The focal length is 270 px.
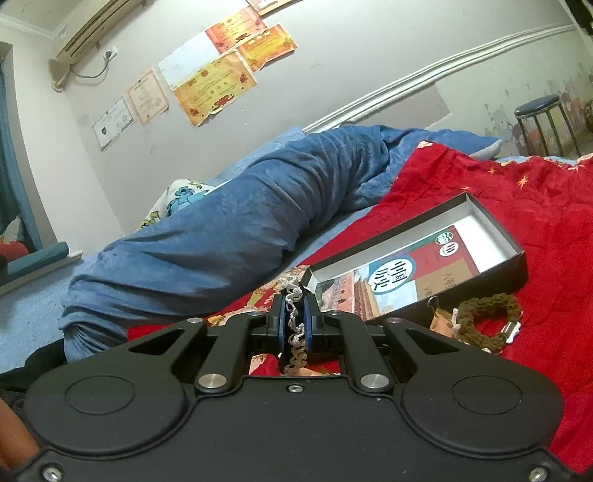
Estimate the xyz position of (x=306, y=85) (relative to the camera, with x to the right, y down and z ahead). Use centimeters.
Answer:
(5.6, -70.8, 119.3)

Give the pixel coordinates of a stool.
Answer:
(537, 108)

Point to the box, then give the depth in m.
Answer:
[493, 280], 0.217 m

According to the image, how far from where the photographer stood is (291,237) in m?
0.792

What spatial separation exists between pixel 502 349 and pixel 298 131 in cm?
118.8

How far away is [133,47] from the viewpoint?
3.760 ft

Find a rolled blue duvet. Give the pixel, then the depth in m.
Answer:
(241, 230), 0.696 m

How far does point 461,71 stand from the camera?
1106mm

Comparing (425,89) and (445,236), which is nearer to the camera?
(445,236)

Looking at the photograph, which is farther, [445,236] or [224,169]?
[224,169]

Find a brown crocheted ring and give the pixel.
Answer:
[486,315]

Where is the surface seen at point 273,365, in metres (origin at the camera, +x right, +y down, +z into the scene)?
(-0.031, 0.191, 0.367)

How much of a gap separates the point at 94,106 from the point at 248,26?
3.393ft

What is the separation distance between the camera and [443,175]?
1.944 ft

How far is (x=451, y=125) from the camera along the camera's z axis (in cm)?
118.2

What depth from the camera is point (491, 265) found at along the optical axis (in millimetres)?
266

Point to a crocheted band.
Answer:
(295, 334)

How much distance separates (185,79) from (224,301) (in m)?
1.165

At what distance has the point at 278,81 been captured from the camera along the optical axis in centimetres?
119.3

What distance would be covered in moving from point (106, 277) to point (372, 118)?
1.249 metres

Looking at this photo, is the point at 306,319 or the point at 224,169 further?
the point at 224,169

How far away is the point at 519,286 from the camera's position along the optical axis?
8.21 inches
